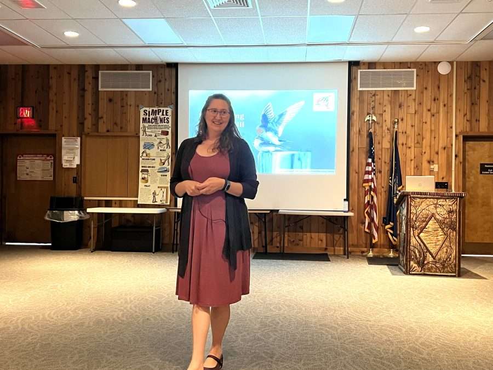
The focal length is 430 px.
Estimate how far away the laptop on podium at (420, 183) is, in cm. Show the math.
Edge pixels: (405, 183), (435, 183)
Physical size ~ 35.4 cm
Apparent size = 435 - 405 = 30 px
Depth = focal length * physical size / apparent size = 430 * 35.4 / 30 = 507.4 cm
